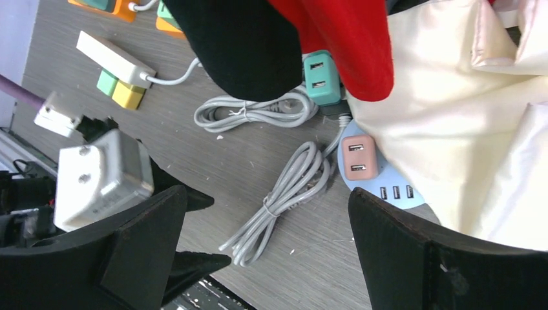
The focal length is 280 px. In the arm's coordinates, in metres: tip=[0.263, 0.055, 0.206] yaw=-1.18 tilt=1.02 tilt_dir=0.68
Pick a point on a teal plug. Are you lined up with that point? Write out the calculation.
Teal plug: pixel (322, 82)
Where the gripper would land if lowered straight down: (337, 185)
Error right in the image ≈ 0.005 m (as if seen from straight overhead; perspective puts the point's pixel left of the landing spot)
Error up in the image ≈ 0.096 m
Image right, in the arm's axes = (cos(yaw), sin(yaw)) = (cos(-1.18), sin(-1.18)) = (0.381, -0.925)
Image up, in the arm's axes = (-sin(yaw), cos(yaw)) = (0.925, 0.381)
Move = error right × image right + error up × image up = 0.005 × (0.381, -0.925) + 0.096 × (0.925, 0.381) = (0.091, 0.032) m
Target = tip + move = (0.263, 0.055) + (0.091, 0.032) = (0.354, 0.087) m
Distance to move = √(0.091² + 0.032²) = 0.096 m
Lined up (within 0.02 m)? 0.096 ≥ 0.02, so no
